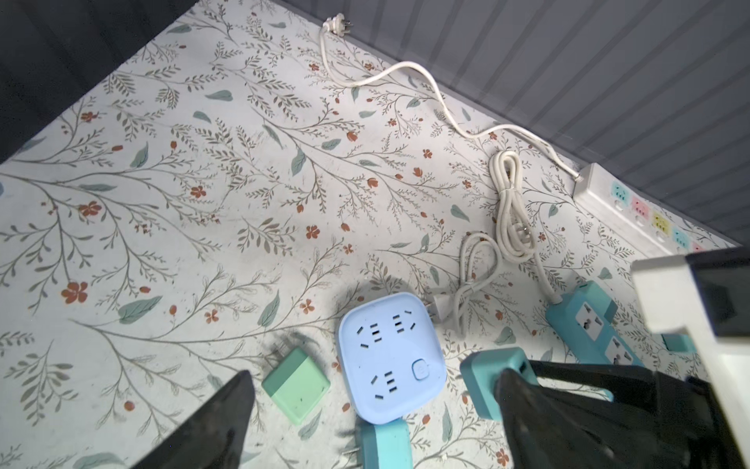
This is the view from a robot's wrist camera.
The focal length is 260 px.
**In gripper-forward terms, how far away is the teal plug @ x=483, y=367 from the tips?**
roughly 73 mm

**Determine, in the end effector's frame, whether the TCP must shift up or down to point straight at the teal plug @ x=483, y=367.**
down

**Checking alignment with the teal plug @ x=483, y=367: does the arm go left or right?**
right

